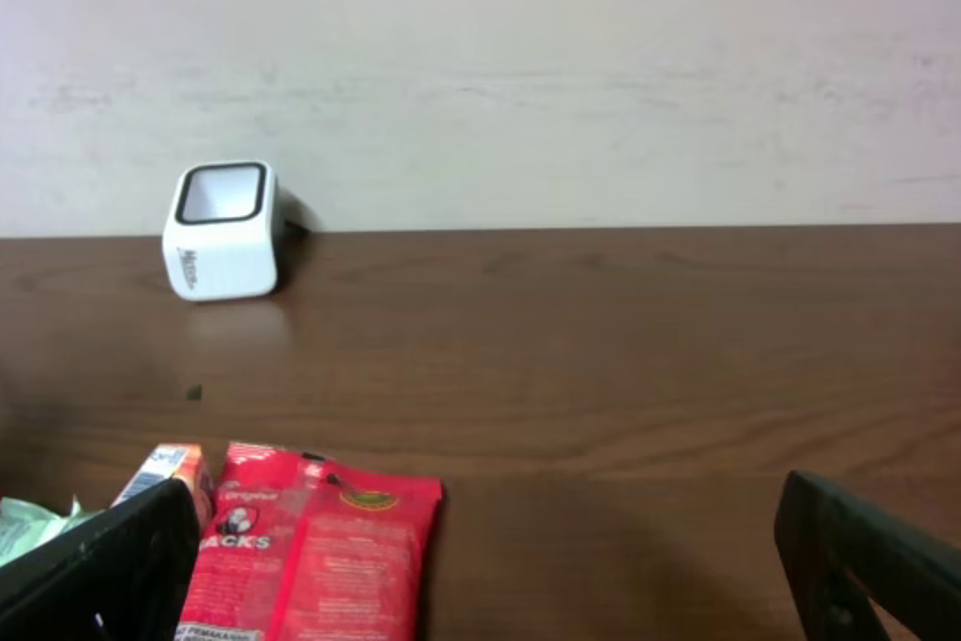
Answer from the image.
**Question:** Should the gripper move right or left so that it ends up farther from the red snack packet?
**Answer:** right

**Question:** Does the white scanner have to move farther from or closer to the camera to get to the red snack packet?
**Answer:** closer

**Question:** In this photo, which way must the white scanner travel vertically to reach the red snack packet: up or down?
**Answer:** down

